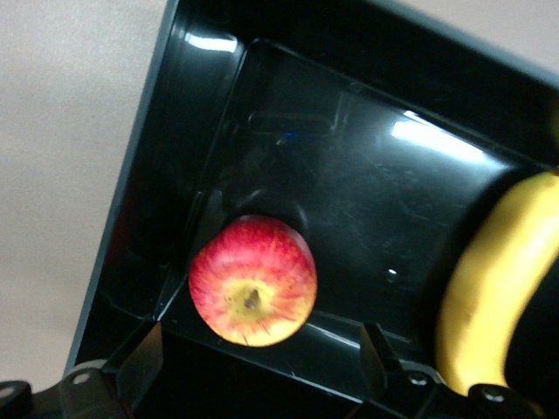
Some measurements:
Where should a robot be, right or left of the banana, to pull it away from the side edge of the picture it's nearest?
left
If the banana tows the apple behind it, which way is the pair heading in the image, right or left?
right
